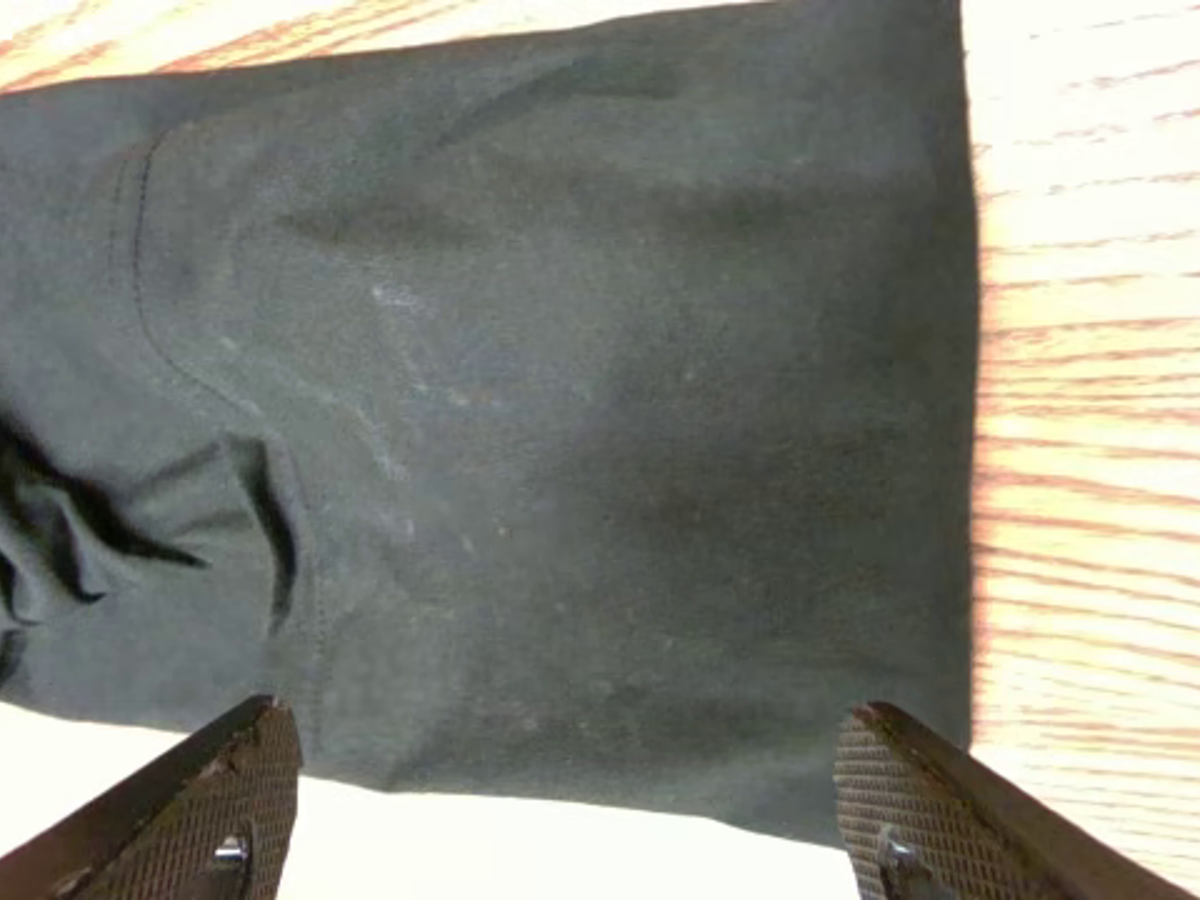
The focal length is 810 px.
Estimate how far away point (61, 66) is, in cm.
22.0
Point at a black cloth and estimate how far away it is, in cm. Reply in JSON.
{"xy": [381, 386], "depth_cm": 20.3}
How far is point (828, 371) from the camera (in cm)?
17.6
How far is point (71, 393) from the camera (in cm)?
23.1
